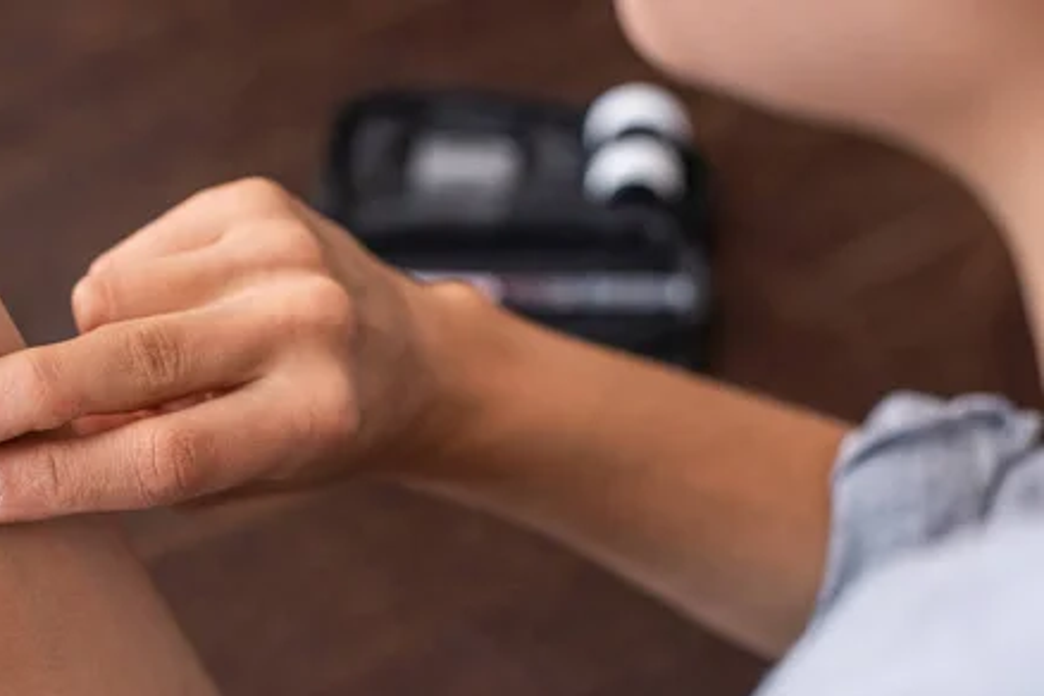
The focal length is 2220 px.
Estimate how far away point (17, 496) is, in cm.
60.2
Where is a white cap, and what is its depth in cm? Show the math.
Position in the image: (635, 115)
Edge pixels: (582, 120), (685, 113)
Apparent size = sqrt((685 - 582)^2 + (120 - 113)^2) = 103 px
Actual size ≈ 4.0 cm
Distance = focal length * actual size / apparent size = 2220 * 4.0 / 103 = 86.2 cm
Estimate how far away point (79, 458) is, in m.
0.611
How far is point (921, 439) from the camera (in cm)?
70.6
